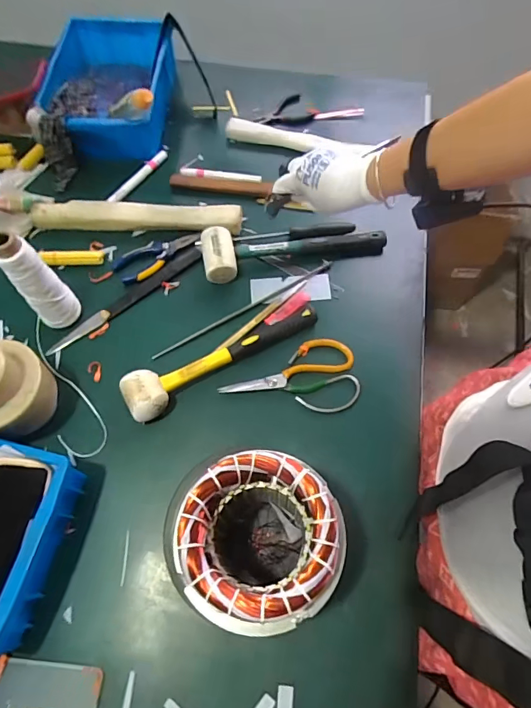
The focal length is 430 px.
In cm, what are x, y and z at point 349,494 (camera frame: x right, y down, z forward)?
(10.7, 17.8, 55.0)

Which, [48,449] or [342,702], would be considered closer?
[342,702]

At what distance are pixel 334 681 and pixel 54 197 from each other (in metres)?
0.81

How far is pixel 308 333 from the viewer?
24.25 inches

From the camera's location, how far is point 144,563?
1.700ft

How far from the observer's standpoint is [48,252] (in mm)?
676

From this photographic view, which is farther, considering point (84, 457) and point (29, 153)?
point (29, 153)

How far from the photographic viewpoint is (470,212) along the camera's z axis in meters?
0.46

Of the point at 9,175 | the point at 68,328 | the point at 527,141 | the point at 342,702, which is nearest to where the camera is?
the point at 527,141

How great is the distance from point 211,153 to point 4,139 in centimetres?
37.6

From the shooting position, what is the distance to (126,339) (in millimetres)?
639

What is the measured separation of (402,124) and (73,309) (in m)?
0.72

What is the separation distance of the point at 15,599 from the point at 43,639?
0.243ft

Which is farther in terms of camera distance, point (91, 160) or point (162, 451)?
point (91, 160)

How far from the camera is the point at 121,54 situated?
2.873ft

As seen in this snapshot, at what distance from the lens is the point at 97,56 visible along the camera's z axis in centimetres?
86.2

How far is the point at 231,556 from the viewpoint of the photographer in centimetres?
45.9

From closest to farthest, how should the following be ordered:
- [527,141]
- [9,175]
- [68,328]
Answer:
[527,141], [68,328], [9,175]

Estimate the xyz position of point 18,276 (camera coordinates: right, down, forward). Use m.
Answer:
(-0.296, -0.093, 0.521)

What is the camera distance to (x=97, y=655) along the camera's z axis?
46.6 centimetres

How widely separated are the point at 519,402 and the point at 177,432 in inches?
15.98

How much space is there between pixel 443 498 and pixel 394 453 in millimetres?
248

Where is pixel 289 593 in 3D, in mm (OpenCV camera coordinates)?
(19, 186, 339)
